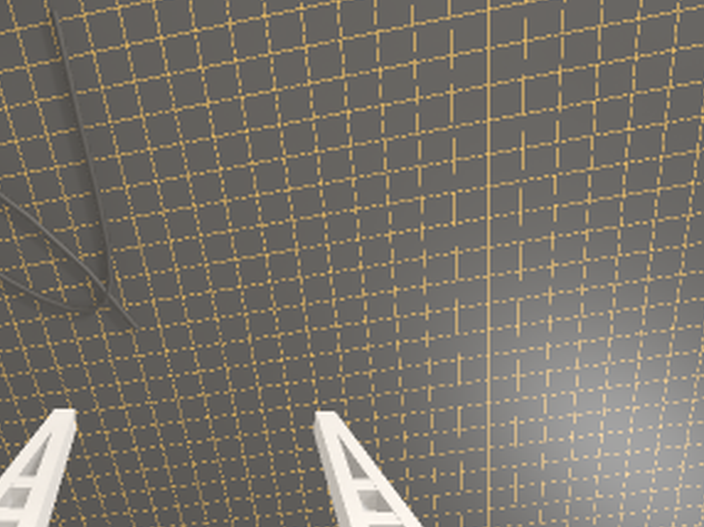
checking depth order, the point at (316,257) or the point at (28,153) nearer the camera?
Pretty sure it's the point at (28,153).
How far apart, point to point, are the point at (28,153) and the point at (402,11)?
Just about 17.7 cm.
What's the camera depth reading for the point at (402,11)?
About 28.0 cm from the camera.
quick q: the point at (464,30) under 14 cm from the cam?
no
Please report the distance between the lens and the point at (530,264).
I'd estimate 33.5 cm.
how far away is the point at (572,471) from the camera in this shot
About 39.0 cm from the camera.
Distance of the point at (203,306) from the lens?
31.0 cm or so.
